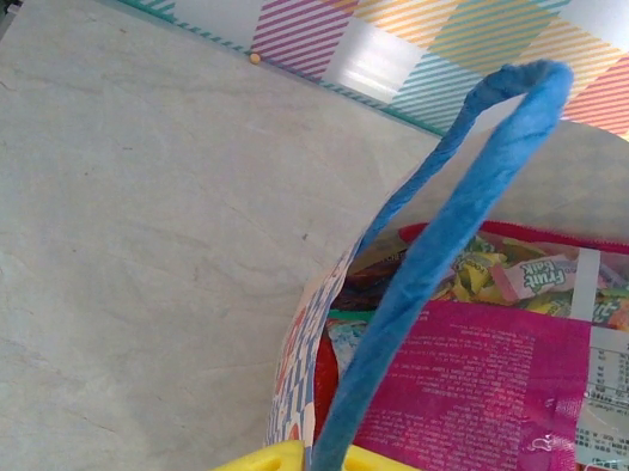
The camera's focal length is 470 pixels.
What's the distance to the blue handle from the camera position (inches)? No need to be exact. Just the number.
2
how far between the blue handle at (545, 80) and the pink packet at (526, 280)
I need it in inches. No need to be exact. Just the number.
8
